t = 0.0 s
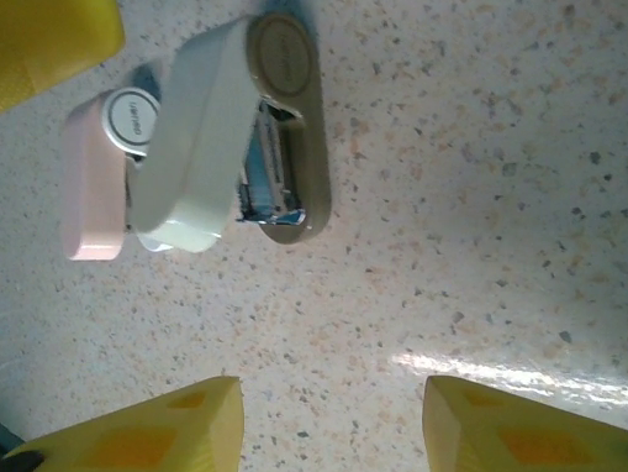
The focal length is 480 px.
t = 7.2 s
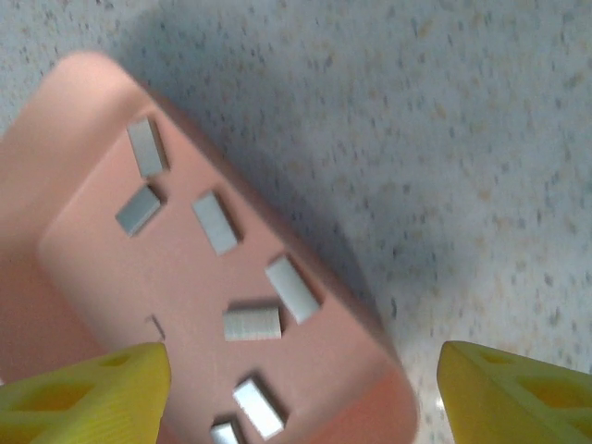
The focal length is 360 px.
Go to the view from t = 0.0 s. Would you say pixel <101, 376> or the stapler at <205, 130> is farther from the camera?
pixel <101, 376>
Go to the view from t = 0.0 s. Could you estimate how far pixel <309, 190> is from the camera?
~139 millimetres
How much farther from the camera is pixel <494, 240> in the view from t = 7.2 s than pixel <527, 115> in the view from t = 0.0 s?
34 millimetres
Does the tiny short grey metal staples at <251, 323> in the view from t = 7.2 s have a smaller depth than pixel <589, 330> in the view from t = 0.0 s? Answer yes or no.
no
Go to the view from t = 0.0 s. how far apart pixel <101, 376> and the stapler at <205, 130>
~228 millimetres
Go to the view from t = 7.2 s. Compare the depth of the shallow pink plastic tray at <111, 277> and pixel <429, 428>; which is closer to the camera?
pixel <429, 428>
